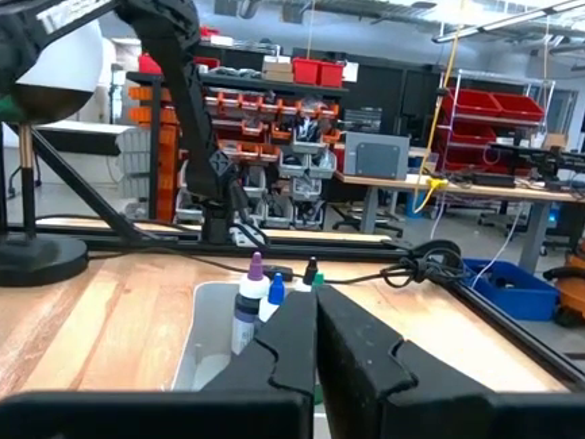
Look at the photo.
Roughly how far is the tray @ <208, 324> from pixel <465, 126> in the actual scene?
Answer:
3.76 meters
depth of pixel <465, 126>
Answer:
3.76 meters
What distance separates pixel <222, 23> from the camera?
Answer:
4.77 meters
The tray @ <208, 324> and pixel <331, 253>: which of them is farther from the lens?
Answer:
Pixel <331, 253>
